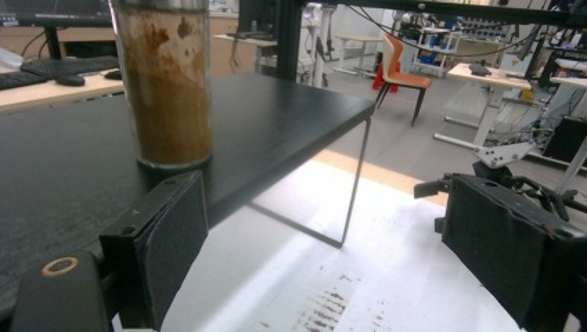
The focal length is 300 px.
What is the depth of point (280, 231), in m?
0.468
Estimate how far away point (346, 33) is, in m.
5.419
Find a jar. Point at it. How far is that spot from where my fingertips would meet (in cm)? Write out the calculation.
Where the fingertips would meet: pixel (319, 186), depth ~ 11.4 cm
Jar: pixel (166, 83), depth ~ 15.4 cm
Ahead = object depth - fingertip depth = 15.4 - 11.4 = 4.0 cm
Right of the fingertips ~ -7.5 cm
Down from the fingertips ~ -5.0 cm
Distance = sqrt(ahead**2 + right**2 + down**2) = sqrt(4.0**2 + (-7.5)**2 + (-5.0)**2) = 9.9 cm
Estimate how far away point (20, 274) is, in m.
0.097
